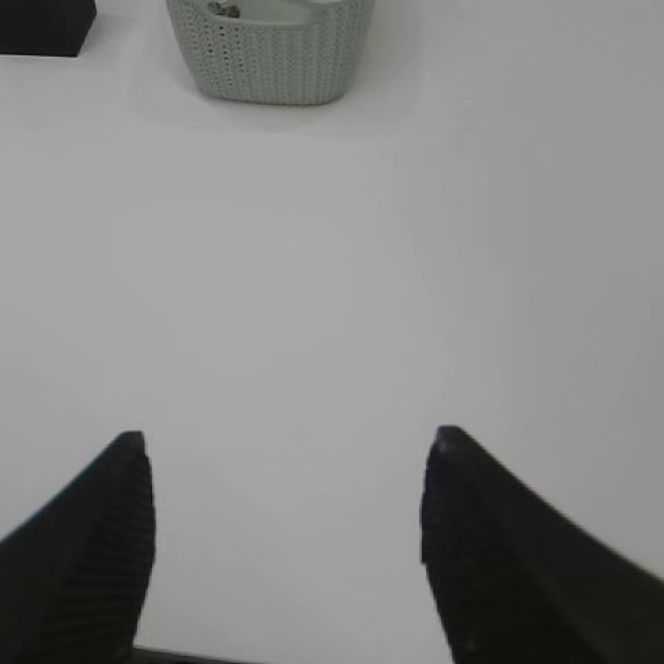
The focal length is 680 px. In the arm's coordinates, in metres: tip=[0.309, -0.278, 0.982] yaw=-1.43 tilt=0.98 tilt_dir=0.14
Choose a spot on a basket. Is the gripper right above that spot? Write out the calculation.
Basket: pixel (289, 51)
Going straight down, the gripper lands at: (276, 617)
Gap right in the picture ≈ 0.012 m
Gap up in the picture ≈ 0.364 m
Picture right, in the arm's axes = (cos(yaw), sin(yaw)) = (cos(-1.43), sin(-1.43)) = (0.140, -0.990)
Picture up, in the arm's axes = (-sin(yaw), cos(yaw)) = (0.990, 0.140)
Move = gap right · picture right + gap up · picture up = 0.012 · (0.140, -0.990) + 0.364 · (0.990, 0.140) = (0.362, 0.039) m
Target = tip + move = (0.309, -0.278) + (0.362, 0.039) = (0.671, -0.239) m
Distance to move = √(0.362² + 0.039²) = 0.364 m
Lined up (within 0.02 m)? 0.364 ≥ 0.02, so no
